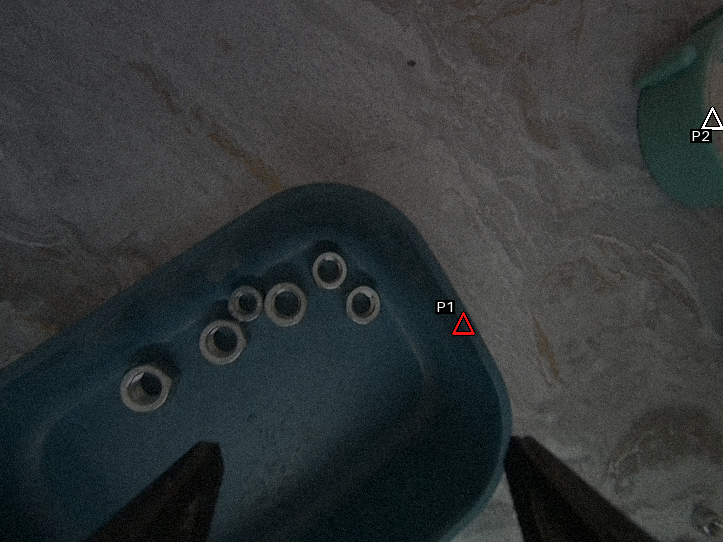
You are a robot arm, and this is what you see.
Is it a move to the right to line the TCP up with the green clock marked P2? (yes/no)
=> Yes.
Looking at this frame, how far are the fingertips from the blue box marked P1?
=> Around 70 mm, I'd say.
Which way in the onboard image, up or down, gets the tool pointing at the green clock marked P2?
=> Head up to aim at the green clock marked P2.
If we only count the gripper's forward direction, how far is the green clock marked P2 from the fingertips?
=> The green clock marked P2: 156 mm.
